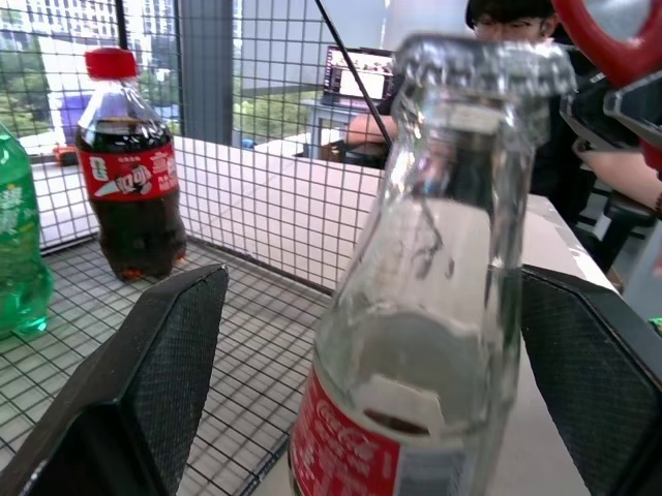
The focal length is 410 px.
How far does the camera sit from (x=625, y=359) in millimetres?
61

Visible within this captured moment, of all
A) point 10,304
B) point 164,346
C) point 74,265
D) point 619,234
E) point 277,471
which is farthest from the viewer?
point 619,234

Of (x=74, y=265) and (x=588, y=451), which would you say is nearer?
(x=588, y=451)

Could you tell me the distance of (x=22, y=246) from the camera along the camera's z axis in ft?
0.73

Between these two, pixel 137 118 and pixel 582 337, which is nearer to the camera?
pixel 582 337

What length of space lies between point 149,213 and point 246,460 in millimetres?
184

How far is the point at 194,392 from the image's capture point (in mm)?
74

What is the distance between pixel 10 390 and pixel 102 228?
116mm

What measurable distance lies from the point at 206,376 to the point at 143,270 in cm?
24.9

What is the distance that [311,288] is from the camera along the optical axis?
1.016 feet

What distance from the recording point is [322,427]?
0.10 metres

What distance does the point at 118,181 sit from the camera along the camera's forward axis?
0.870ft

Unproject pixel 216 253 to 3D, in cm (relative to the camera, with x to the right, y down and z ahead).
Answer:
(-9.8, 0.6, 34.4)

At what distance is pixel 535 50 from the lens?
0.08 meters

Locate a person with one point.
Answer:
[497,16]

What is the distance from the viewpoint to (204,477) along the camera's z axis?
0.17m

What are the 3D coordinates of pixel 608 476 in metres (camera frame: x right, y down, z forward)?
(0.043, 0.036, 0.062)
